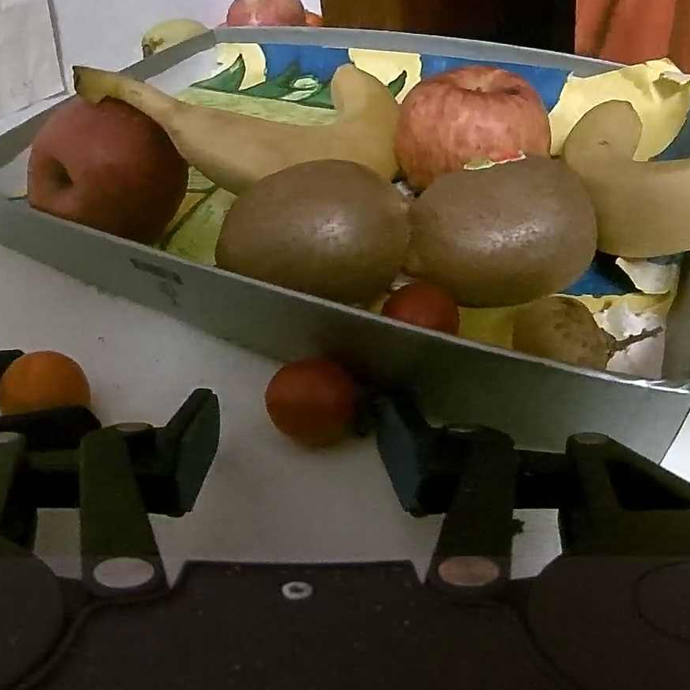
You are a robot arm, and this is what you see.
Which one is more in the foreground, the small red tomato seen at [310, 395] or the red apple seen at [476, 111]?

The small red tomato is closer.

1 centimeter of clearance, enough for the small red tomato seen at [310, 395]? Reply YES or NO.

NO.

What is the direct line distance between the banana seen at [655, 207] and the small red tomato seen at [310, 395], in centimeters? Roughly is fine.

My estimate is 12 centimeters.

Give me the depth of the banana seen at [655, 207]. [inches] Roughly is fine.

Depth: 6 inches.

